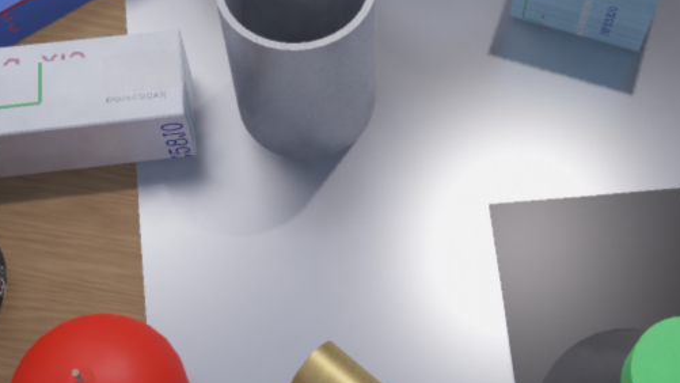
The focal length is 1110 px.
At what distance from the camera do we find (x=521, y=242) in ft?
1.62

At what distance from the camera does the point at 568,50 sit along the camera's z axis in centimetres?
53.8

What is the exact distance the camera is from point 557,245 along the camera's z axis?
0.49m

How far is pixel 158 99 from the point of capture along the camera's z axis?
48.5cm

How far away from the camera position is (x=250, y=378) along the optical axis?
1.550ft

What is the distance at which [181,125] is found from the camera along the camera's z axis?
0.49 m

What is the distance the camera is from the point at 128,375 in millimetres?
412

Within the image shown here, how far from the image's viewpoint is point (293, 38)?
535mm

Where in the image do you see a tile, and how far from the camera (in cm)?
(592, 272), 48.6 cm
